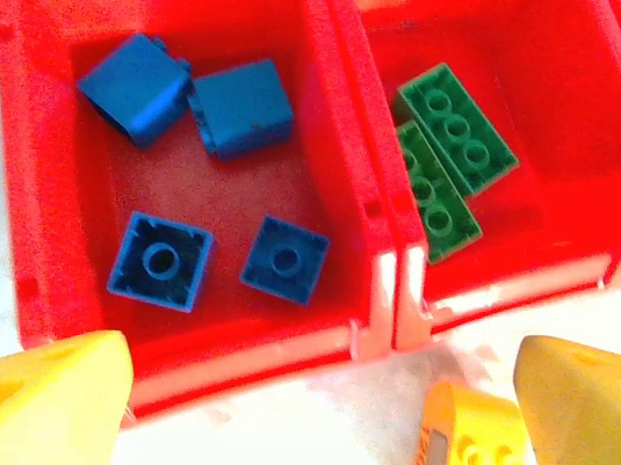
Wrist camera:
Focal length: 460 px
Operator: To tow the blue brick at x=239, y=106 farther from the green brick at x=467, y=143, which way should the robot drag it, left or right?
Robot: left
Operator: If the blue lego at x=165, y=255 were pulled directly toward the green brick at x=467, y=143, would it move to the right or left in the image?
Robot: right
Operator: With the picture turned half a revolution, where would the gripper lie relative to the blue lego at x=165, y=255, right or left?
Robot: left
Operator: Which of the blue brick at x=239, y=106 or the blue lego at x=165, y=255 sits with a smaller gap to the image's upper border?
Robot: the blue brick
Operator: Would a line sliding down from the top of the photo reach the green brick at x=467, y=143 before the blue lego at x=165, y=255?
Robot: yes
